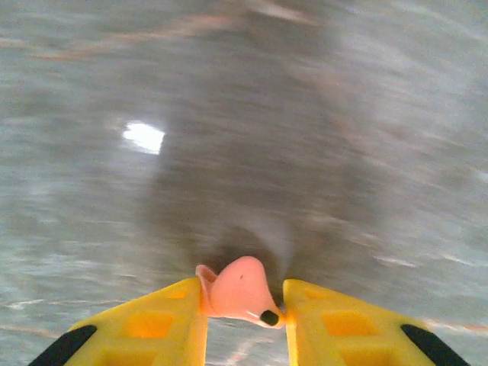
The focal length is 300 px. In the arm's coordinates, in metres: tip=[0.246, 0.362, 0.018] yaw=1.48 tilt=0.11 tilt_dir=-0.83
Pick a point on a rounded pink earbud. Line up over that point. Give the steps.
Rounded pink earbud: pixel (237, 286)
Where the gripper would land: (248, 292)
Error right in the picture ≈ -0.002 m
Error up in the picture ≈ 0.015 m
Picture right, in the arm's axes = (cos(yaw), sin(yaw)) = (cos(1.48), sin(1.48)) = (0.091, 0.996)
Picture up, in the arm's axes = (-sin(yaw), cos(yaw)) = (-0.996, 0.091)
Move = error right × picture right + error up × picture up = -0.002 × (0.091, 0.996) + 0.015 × (-0.996, 0.091) = (-0.015, -0.001) m
Goal = tip + move = (0.246, 0.362) + (-0.015, -0.001) = (0.231, 0.361) m
Length of the move = √((-0.015)² + (-0.001)²) = 0.015 m
Lined up before the move (within 0.02 m)? 0.015 < 0.02, so yes
